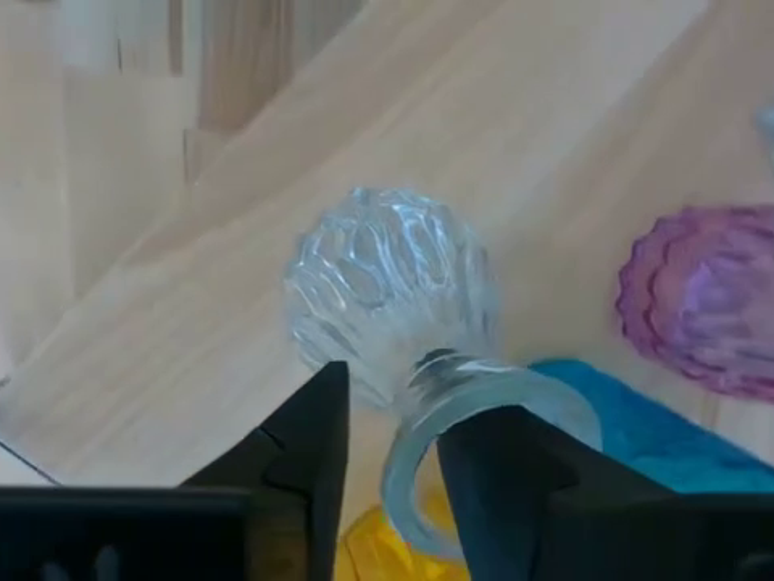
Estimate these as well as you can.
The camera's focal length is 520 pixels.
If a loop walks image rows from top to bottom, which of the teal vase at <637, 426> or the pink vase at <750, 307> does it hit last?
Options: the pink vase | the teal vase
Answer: the teal vase
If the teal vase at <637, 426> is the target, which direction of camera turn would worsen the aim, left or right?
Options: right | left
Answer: left
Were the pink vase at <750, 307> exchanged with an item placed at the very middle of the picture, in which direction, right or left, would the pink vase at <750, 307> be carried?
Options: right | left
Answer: left
